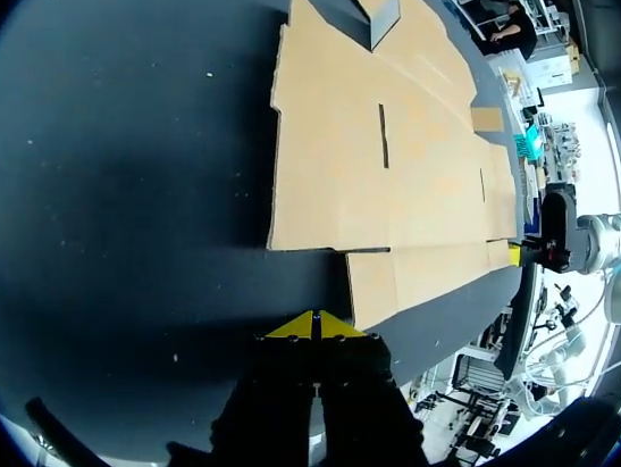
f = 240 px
Input: does the point at [498, 97] sit closer to the lens than the cardboard located at [396, 151] does
A. Yes
B. No
Output: B.
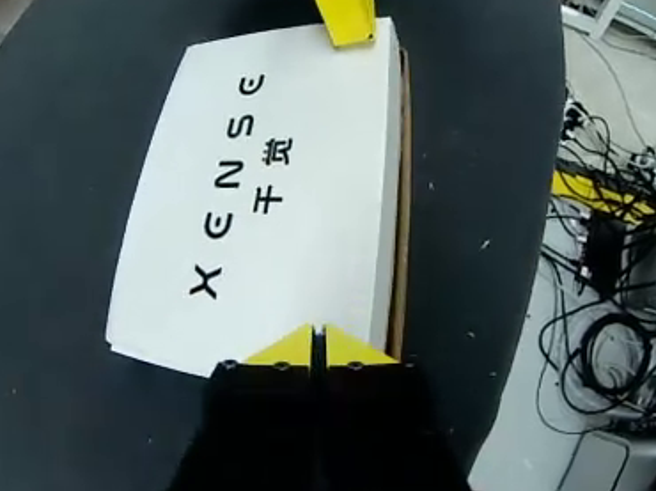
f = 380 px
Input: does the point at [488, 461] sit closer to the lens than the point at [277, 132] does
A. Yes
B. No
Output: B.
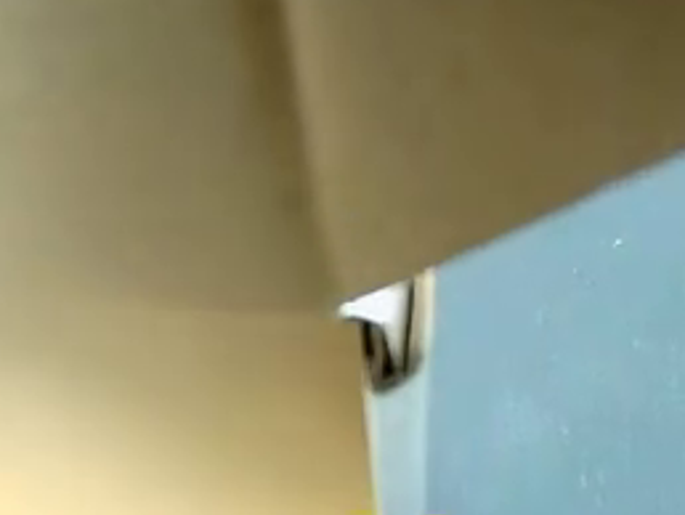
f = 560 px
Input: does the point at [540, 439] sit closer to the lens than the point at [460, 386] does
A. No
B. Yes
Output: B.
